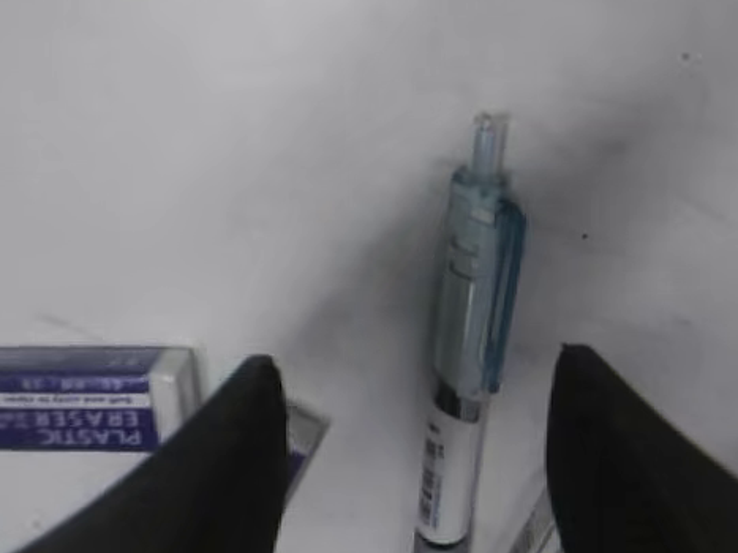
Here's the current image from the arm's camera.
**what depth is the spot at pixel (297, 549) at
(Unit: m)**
0.190 metres

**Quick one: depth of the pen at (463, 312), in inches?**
5.9 inches

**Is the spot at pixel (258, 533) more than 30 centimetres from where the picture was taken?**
No

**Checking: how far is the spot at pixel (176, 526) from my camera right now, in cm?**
7.6 centimetres

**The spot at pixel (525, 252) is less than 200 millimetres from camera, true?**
Yes

